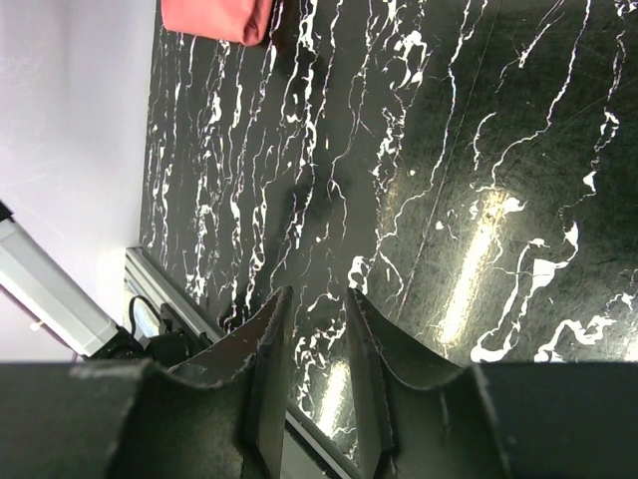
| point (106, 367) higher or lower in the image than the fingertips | lower |
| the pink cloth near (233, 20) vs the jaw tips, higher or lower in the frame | higher |
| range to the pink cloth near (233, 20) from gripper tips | 394 millimeters |
